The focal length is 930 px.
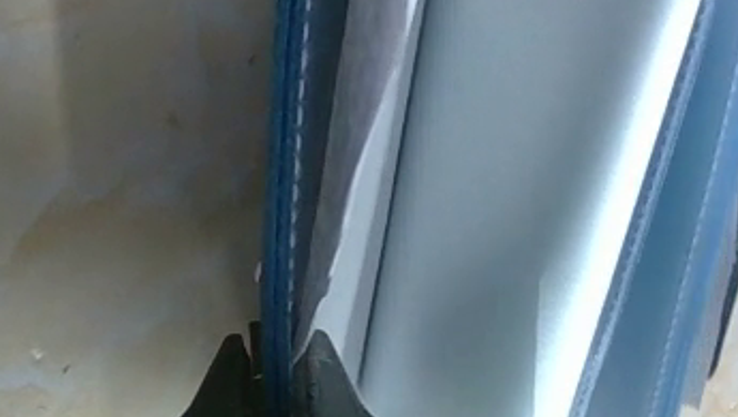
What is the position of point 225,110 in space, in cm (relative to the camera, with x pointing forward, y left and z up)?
(15.2, 2.4, 1.6)

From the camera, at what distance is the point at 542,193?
0.124 m

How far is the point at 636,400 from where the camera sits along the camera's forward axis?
13.4 cm

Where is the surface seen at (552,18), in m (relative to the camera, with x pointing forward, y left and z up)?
(0.117, -0.022, 0.023)

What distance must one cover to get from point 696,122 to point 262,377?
2.51 inches

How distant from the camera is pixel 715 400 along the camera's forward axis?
1.158 feet

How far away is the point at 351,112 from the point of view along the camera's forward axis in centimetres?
12.3

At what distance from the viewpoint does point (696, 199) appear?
0.123 metres

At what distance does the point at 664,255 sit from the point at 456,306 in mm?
29

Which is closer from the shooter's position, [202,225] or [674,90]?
[674,90]

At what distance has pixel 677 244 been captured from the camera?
0.125 m

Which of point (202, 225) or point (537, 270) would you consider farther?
point (202, 225)

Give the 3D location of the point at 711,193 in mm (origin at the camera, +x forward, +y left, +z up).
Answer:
(122, -43, 2)

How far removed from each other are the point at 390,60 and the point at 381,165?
0.016 metres

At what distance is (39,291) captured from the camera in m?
0.138

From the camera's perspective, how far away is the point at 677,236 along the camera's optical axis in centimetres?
12.5

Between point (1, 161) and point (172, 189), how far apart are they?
3.0cm

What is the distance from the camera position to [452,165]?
0.131 m

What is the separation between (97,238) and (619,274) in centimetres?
7.8

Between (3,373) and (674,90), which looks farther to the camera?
(3,373)

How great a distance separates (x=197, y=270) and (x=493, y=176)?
0.058 m
